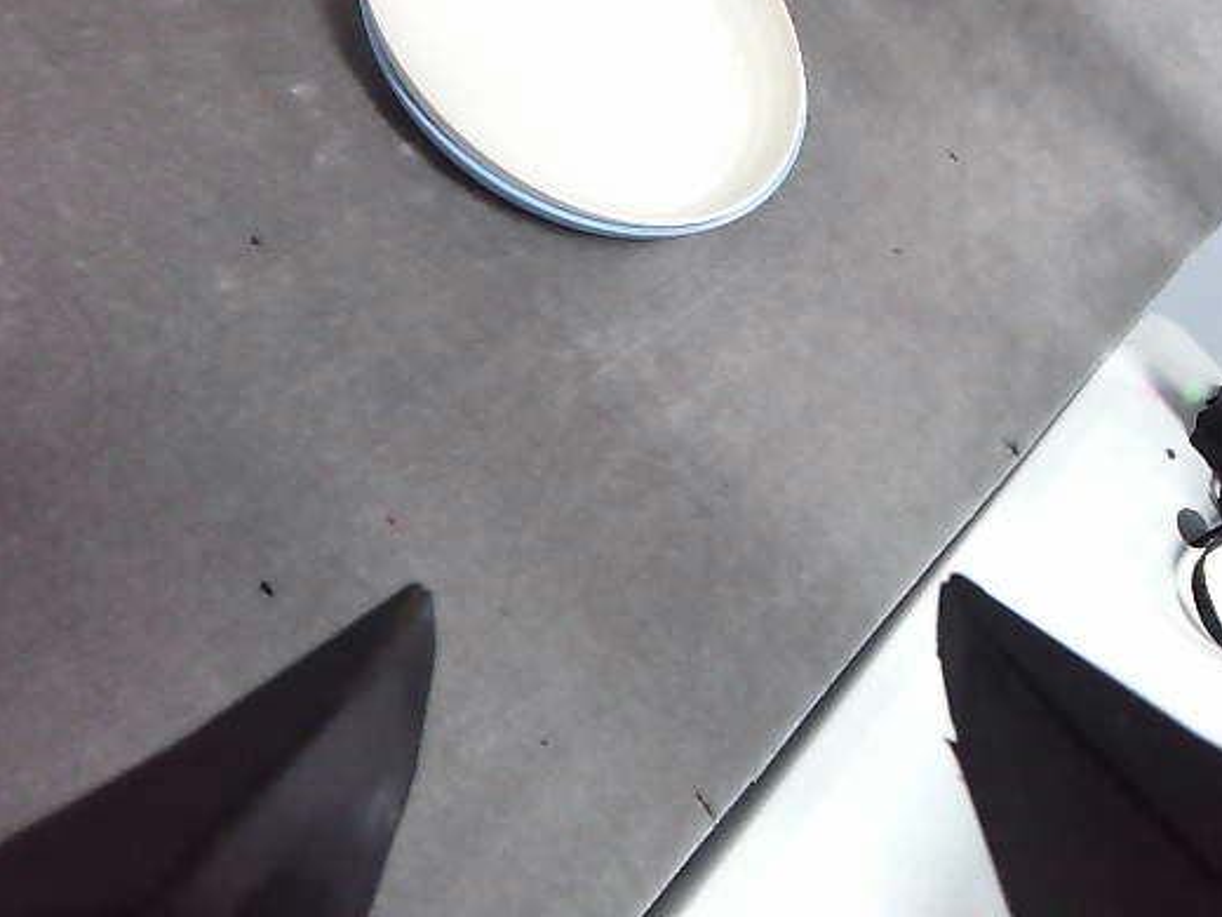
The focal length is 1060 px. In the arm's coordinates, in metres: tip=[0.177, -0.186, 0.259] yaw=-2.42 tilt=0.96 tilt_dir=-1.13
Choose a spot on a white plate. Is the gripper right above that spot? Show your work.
White plate: at (576, 10)
Going straight down, the gripper lands at: (389, 855)
Error right in the image: about 0.030 m
Error up in the image: about 0.352 m
Image right, in the arm's axes = (cos(yaw), sin(yaw)) = (cos(-2.42), sin(-2.42)) = (-0.751, -0.661)
Image up, in the arm's axes = (-sin(yaw), cos(yaw)) = (0.661, -0.751)
Move = error right * image right + error up * image up = 0.030 * (-0.751, -0.661) + 0.352 * (0.661, -0.751) = (0.210, -0.284) m
New position = tip + move = (0.177, -0.186) + (0.210, -0.284) = (0.387, -0.470) m
Length of the move = sqrt(0.210^2 + (-0.284)^2) = 0.353 m
Lined up (within 0.02 m)? 0.353 >= 0.02, so no
